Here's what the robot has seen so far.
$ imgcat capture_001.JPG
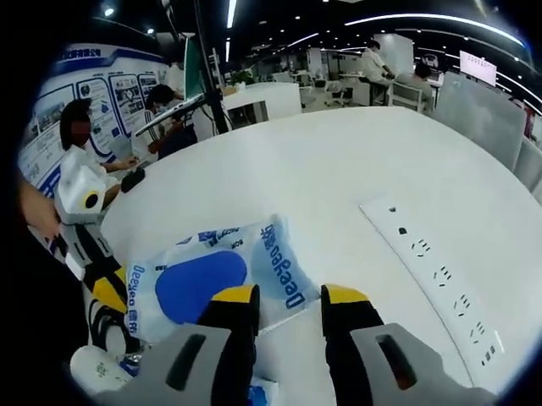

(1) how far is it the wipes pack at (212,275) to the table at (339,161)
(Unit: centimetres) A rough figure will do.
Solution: approx. 27 cm
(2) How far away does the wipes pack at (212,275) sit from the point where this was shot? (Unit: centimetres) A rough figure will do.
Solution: approx. 16 cm
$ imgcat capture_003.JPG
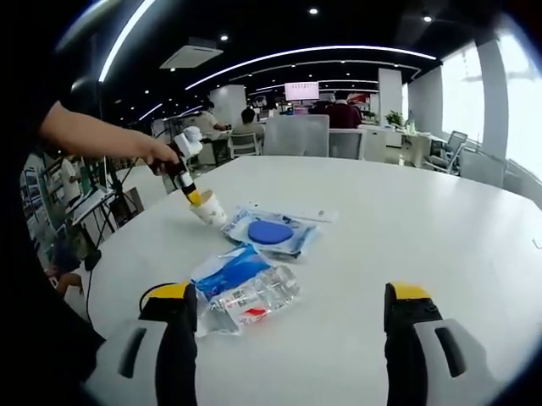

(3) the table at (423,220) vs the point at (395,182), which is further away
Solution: the point at (395,182)
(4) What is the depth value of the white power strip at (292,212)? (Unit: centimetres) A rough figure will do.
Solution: approx. 51 cm
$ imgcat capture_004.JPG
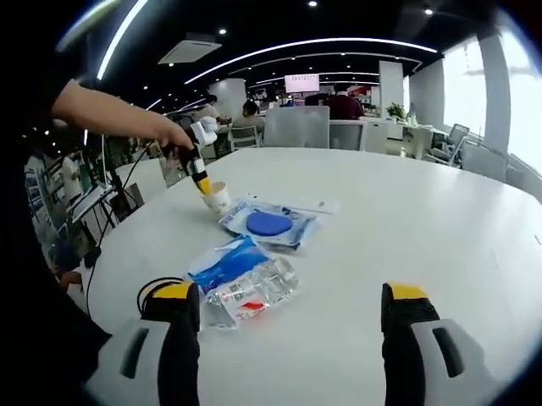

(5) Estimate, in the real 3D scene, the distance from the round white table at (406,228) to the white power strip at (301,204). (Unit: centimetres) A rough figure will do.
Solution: approx. 29 cm
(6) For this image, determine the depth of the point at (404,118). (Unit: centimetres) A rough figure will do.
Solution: approx. 264 cm
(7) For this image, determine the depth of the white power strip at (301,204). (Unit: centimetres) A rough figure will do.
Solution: approx. 49 cm
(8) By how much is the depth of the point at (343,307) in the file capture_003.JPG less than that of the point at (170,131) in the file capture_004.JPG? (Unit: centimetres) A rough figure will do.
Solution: 5 cm
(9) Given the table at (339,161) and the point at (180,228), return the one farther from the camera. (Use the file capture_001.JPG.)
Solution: the table at (339,161)
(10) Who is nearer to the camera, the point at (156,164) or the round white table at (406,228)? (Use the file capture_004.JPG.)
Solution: the round white table at (406,228)
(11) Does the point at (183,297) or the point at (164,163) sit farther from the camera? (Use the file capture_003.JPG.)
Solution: the point at (164,163)
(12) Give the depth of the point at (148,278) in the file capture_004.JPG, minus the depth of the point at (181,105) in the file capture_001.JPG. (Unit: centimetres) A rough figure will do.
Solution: -18 cm
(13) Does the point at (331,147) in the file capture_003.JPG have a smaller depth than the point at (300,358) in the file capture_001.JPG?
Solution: no
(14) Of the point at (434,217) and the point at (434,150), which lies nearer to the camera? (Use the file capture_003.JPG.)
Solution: the point at (434,217)
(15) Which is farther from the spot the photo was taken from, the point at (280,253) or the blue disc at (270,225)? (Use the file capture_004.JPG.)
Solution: the blue disc at (270,225)
